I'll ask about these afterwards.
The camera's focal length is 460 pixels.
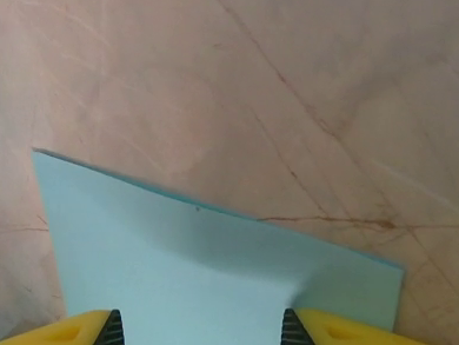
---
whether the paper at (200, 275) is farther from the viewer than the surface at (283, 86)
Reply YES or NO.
YES
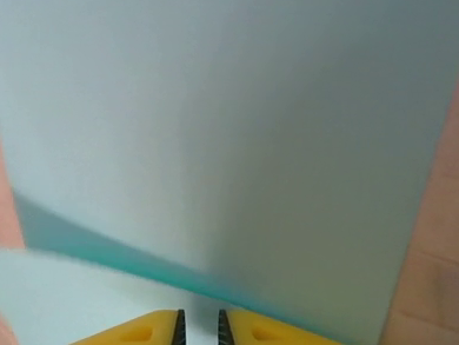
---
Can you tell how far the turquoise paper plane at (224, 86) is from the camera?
7.5 cm.
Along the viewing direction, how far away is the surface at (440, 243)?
The surface at (440, 243) sits about 6.6 cm away.
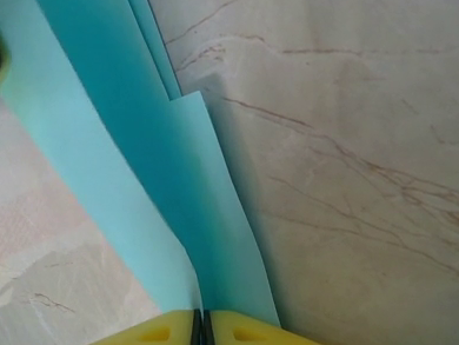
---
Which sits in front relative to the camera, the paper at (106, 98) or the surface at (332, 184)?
The surface at (332, 184).
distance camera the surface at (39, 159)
Estimated at 13.6 cm.
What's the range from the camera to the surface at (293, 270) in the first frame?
The surface at (293, 270) in the first frame sits about 8.9 cm away.
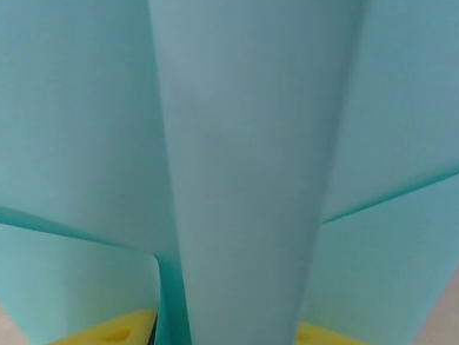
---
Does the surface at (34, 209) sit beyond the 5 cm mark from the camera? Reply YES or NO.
YES
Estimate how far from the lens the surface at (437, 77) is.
Estimated at 8.0 cm.
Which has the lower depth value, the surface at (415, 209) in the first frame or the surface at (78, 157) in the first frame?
The surface at (415, 209) in the first frame, by the look of it.
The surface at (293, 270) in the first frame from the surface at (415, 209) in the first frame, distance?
Approximately 2.7 cm.
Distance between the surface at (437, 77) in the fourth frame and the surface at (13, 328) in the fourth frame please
approx 9.5 cm
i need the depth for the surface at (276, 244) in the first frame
I'd estimate 8.9 cm.
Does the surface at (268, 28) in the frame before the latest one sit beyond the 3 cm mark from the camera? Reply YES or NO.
YES
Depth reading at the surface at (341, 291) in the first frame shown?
Around 8.5 cm.
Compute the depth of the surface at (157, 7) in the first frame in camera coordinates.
That's 8.2 cm.
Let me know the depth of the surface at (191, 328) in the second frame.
Roughly 10.7 cm from the viewpoint.
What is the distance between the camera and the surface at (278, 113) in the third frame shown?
7.3 cm or so.
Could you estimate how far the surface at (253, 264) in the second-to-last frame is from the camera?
Somewhere near 8.5 cm.
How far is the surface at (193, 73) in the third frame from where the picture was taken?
Its depth is about 8.2 cm.
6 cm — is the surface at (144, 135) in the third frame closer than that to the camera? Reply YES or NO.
NO
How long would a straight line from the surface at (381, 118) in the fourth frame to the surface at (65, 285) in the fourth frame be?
Around 6.7 cm, point to point.
